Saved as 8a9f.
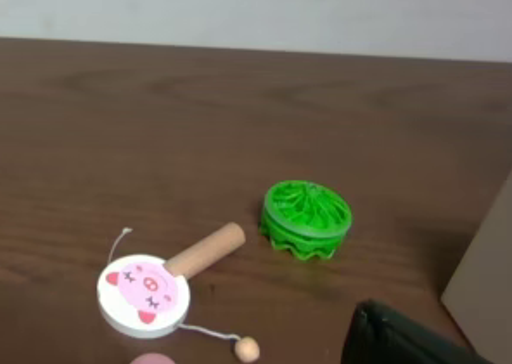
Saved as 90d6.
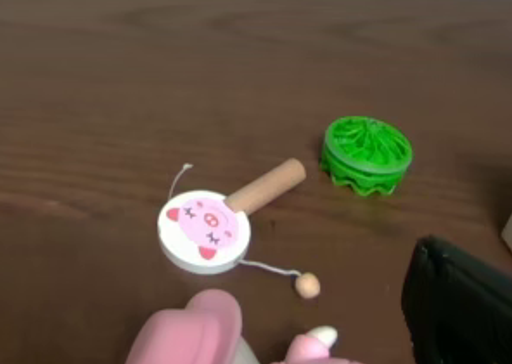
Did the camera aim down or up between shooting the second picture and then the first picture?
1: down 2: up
2
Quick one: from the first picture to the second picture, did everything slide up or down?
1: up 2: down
1
